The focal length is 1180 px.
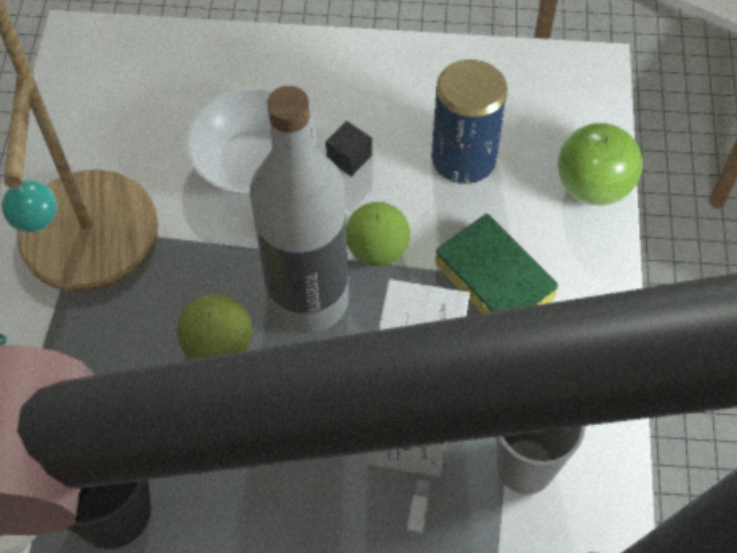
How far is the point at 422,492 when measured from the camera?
1004 mm

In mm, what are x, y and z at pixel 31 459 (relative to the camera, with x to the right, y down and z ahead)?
(-146, 79, 520)

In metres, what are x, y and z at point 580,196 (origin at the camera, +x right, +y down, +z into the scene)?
(0.204, -0.077, 1.121)

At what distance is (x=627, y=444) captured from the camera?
1.037 meters

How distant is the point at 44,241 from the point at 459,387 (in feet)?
2.488

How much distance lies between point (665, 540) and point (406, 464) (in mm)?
376

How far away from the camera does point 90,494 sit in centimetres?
101.3

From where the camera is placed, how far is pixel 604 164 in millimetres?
1095

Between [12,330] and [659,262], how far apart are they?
1256mm

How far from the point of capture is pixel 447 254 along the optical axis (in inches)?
43.20

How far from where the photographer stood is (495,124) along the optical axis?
1.090 metres

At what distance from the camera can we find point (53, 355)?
545 millimetres

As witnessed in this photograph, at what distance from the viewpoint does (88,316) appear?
1.098 m

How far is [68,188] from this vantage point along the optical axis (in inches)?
41.79

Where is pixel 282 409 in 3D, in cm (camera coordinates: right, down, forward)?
(-3.4, 5.3, 47.5)
